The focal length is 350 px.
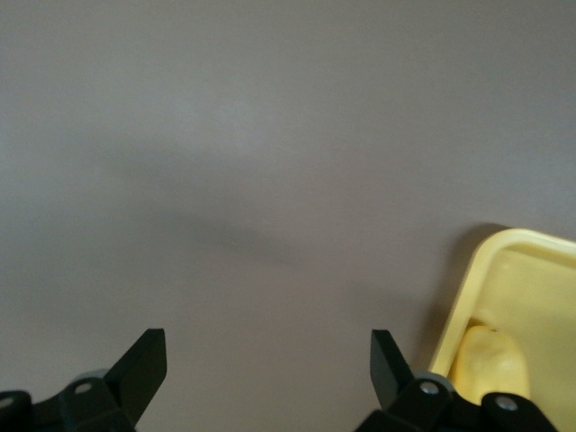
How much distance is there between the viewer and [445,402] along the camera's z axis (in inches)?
3.84

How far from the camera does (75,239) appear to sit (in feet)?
1.48

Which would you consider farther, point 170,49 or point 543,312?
point 170,49

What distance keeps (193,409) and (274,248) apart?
8.96 inches

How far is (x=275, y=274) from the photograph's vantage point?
0.38 metres

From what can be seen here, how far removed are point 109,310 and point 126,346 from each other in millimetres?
51

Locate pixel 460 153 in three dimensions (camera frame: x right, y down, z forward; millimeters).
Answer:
(158, -62, 323)

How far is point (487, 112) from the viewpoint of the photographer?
314 millimetres

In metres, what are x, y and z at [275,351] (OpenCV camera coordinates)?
(-0.017, 0.146, 0.387)

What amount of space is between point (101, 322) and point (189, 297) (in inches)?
5.46

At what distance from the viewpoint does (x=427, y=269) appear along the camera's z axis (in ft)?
1.11

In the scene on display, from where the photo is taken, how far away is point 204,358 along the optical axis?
1.351 feet

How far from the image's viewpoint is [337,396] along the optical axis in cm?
37.1

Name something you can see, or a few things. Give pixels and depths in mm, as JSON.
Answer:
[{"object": "tray", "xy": [512, 260], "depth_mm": 319}]

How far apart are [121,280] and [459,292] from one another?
0.39 meters

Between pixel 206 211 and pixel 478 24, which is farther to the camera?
pixel 206 211

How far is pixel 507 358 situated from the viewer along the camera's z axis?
0.29 meters

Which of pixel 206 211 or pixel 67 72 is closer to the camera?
pixel 206 211
